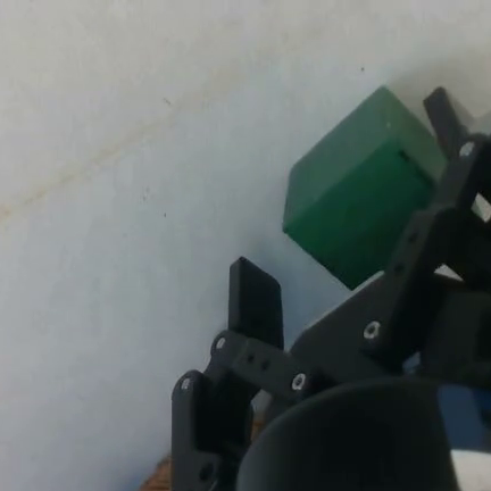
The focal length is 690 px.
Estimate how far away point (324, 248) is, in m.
0.235
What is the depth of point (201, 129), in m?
0.268
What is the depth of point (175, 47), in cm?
25.1
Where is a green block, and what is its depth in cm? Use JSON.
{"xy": [357, 188], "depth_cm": 21.9}
